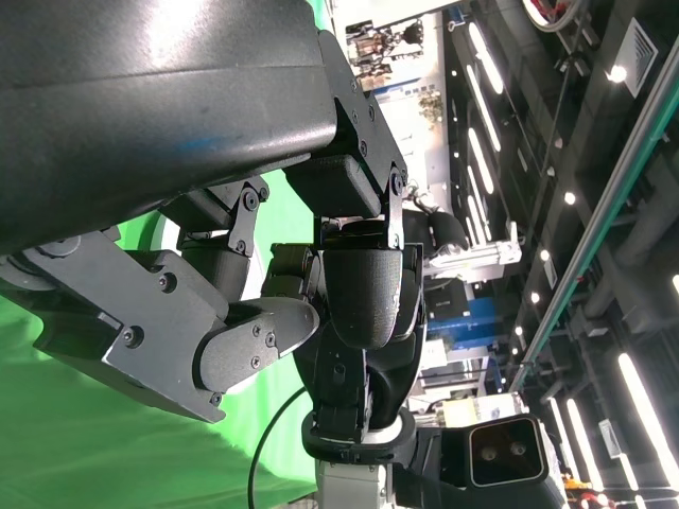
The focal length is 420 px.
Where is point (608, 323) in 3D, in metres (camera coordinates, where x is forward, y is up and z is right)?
(4.881, -0.813, 3.113)

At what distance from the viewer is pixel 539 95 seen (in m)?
4.697

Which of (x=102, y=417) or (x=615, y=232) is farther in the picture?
(x=615, y=232)

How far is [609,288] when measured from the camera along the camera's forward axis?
4539 millimetres

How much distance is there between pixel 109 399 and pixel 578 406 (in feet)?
21.105

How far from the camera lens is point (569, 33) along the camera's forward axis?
426.7cm

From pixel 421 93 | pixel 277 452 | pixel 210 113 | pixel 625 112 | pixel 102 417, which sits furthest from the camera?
pixel 421 93

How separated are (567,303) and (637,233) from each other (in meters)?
1.569

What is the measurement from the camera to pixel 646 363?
13.832 ft

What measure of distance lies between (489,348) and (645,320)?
2.410 m

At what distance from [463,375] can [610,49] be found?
173.97 inches

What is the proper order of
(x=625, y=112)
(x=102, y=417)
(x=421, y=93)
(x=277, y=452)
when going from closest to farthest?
(x=102, y=417) < (x=277, y=452) < (x=625, y=112) < (x=421, y=93)

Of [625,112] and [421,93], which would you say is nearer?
[625,112]

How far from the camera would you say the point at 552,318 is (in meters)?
5.479

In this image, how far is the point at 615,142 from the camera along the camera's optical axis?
4.097 m

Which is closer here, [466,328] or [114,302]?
[114,302]

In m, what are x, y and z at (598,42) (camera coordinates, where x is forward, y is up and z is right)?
(3.896, 2.019, 2.401)

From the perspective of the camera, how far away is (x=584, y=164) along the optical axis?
14.404 ft

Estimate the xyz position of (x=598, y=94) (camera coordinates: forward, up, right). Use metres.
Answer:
(3.822, 1.495, 2.353)

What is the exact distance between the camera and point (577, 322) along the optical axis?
527.5 centimetres

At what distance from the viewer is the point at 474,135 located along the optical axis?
5704mm

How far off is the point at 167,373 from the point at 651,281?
5026 mm

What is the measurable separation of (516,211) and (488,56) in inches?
81.78
